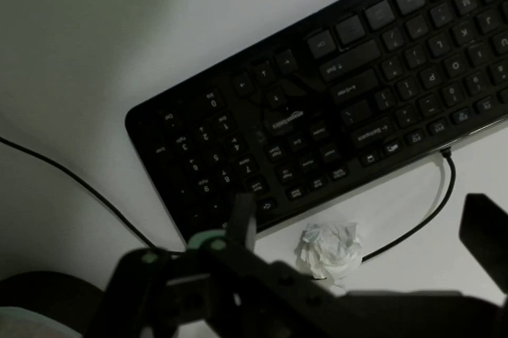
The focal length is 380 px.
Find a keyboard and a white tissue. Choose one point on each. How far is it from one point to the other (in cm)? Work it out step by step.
Keyboard: pixel (433, 55), depth ≈ 28.4 cm
White tissue: pixel (330, 254), depth ≈ 31.1 cm
Difference across the image ≈ 17.0 cm
Depth difference = 31.1 - 28.4 = 2.7 cm
Distance = √(difference across the image² + depth difference²) = √(17.0² + 2.7²) = 17.2 cm
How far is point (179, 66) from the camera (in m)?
0.309
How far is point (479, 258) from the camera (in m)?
0.146
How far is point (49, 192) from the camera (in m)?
0.338
